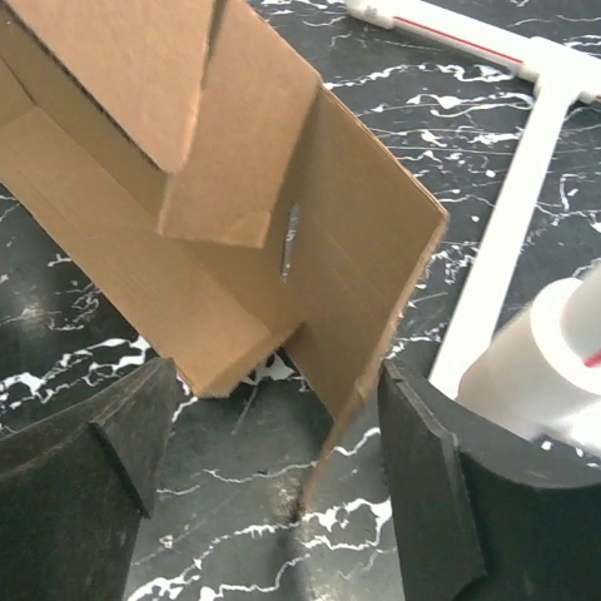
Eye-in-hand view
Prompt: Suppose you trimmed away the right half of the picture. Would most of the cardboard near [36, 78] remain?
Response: Yes

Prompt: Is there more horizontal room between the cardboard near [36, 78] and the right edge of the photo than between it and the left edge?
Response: Yes

